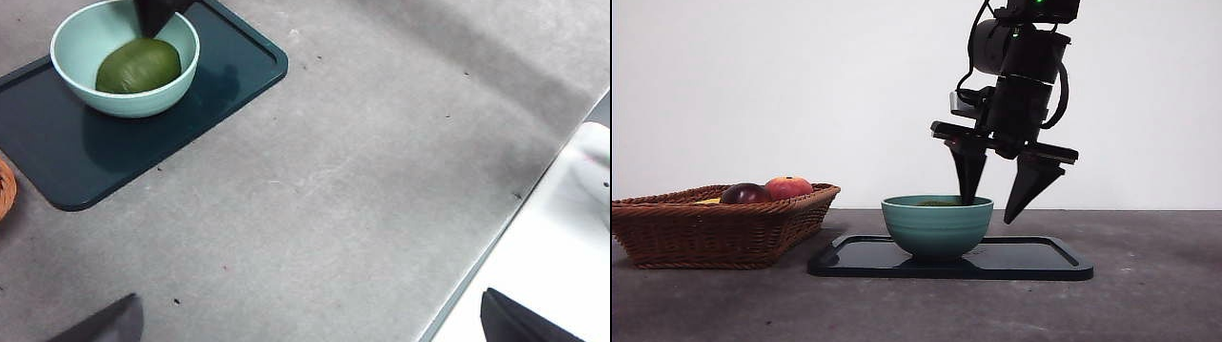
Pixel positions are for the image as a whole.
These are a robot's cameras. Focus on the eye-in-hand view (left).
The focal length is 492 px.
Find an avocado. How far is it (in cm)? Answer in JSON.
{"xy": [139, 64], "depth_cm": 42.5}
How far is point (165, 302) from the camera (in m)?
0.37
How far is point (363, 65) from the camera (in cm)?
54.3
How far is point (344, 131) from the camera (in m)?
0.49
